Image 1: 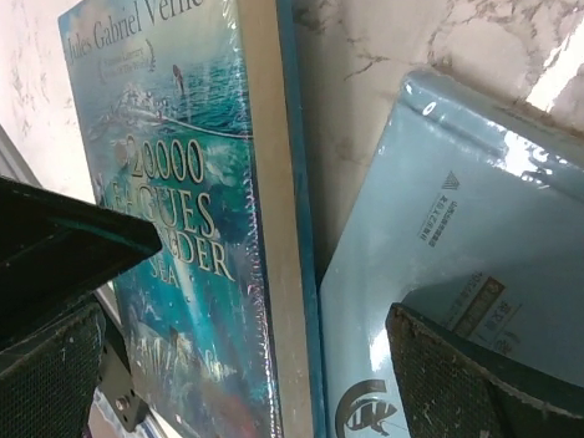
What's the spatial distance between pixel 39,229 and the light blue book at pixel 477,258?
Looks like 13.3 centimetres.
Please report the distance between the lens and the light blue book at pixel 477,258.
Approximately 13.2 centimetres.
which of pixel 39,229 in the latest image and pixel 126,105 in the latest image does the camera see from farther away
The farther one is pixel 126,105 in the latest image.
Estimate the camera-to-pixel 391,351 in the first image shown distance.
14.7 centimetres.
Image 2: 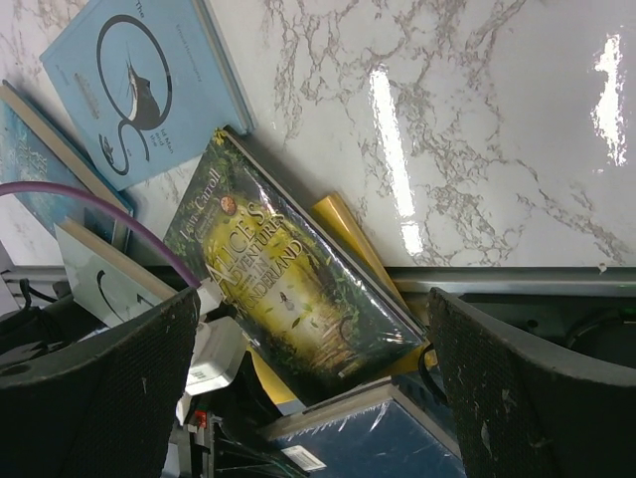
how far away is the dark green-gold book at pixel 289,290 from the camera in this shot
About 31.1 centimetres from the camera.
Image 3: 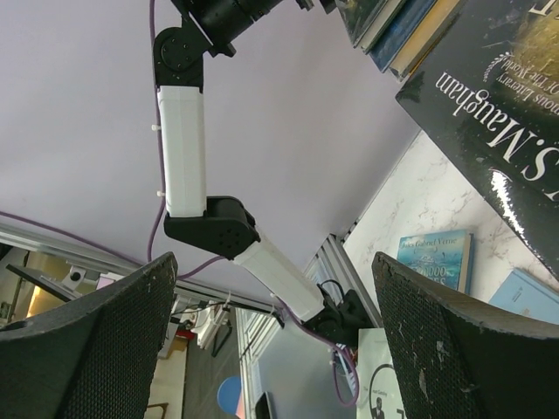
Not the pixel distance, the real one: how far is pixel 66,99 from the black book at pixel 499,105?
Looks like 77.4 centimetres.
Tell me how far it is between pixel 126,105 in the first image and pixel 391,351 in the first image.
About 13.6 centimetres.
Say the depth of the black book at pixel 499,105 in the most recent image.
The camera is 11.6 centimetres from the black book at pixel 499,105 in the most recent image.
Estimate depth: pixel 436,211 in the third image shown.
Depth: 63.9 centimetres.
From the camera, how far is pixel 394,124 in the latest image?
Looks like 83.1 centimetres.
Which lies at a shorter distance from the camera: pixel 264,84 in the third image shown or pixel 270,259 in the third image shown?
Closer: pixel 270,259 in the third image shown
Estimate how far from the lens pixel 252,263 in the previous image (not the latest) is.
About 32.2 centimetres from the camera.
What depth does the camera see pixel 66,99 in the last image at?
It's 67.8 centimetres away.
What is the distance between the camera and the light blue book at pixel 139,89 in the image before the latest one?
I'd estimate 33.2 centimetres.
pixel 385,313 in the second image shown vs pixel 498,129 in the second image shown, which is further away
Pixel 385,313 in the second image shown is deeper.
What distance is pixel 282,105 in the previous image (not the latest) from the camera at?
Approximately 28.5 centimetres.
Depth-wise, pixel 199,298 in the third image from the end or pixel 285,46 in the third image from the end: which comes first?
It's pixel 285,46 in the third image from the end.
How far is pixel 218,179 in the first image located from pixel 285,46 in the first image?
4.5 centimetres
